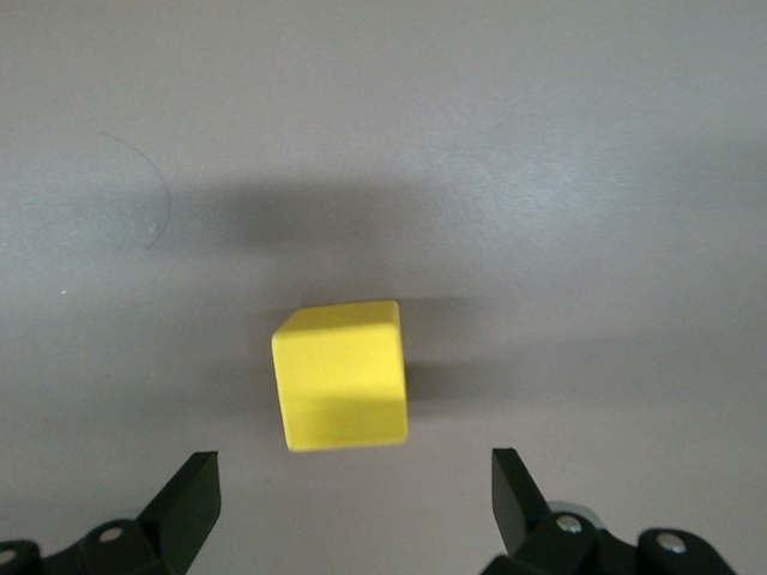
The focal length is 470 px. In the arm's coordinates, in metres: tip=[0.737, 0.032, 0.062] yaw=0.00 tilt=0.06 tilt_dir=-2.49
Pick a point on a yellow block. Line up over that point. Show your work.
Yellow block: at (339, 365)
Where the gripper would land: (362, 427)
Gap right in the image ≈ -0.009 m
Gap up in the image ≈ 0.026 m
Image right, in the arm's axes = (cos(yaw), sin(yaw)) = (cos(0.00), sin(0.00)) = (1.000, 0.000)
Image up, in the arm's axes = (-sin(yaw), cos(yaw)) = (0.000, 1.000)
Move = gap right × image right + gap up × image up = -0.009 × (1.000, 0.000) + 0.026 × (0.000, 1.000) = (-0.009, 0.026) m
Goal = tip + move = (0.737, 0.032) + (-0.009, 0.026) = (0.728, 0.058) m
Distance to move = √((-0.009)² + 0.026²) = 0.028 m
Lined up before moving (within 0.02 m)? 0.028 ≥ 0.02, so no
